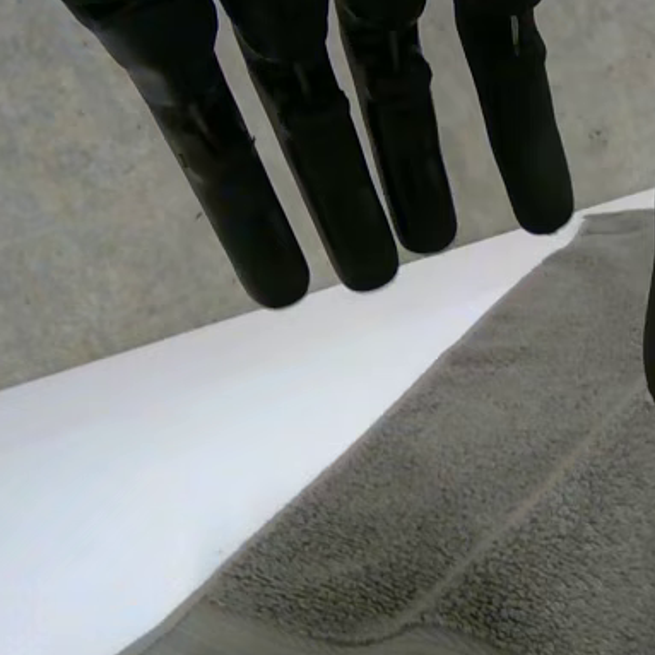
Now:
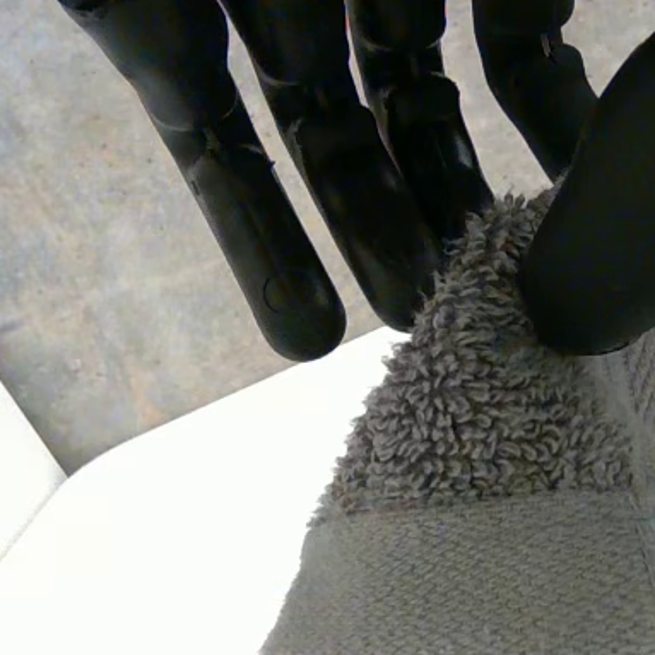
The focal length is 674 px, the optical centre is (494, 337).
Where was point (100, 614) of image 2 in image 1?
out of view
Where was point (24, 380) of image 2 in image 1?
out of view
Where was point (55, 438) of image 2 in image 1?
out of view
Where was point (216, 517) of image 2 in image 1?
out of view
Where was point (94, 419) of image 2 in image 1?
out of view
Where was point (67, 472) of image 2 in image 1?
out of view
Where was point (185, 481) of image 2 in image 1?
out of view
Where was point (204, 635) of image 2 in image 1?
out of view
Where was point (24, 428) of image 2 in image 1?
out of view
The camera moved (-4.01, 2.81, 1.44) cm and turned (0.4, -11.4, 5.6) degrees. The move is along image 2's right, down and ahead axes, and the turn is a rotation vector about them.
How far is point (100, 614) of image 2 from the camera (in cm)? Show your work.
Same point in image 1: out of view, so can't triangulate
Depth by eye ≈ 34.3 cm
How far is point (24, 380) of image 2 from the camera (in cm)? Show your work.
Same point in image 1: out of view, so can't triangulate
Depth by eye ≈ 59.1 cm
